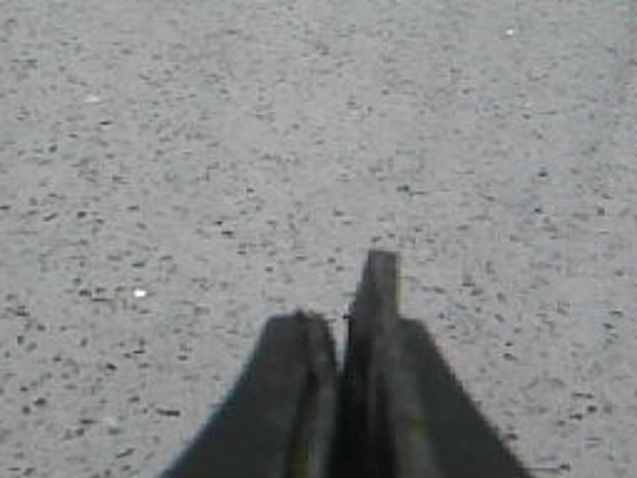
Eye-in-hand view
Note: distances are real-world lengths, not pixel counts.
distance the spot at pixel (493, 125) to the spot at pixel (108, 285): 133 millimetres
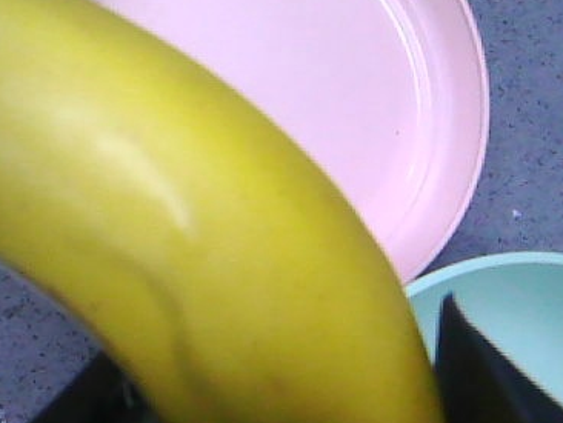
distance the spot at pixel (471, 193) to the spot at pixel (45, 222): 247 millimetres
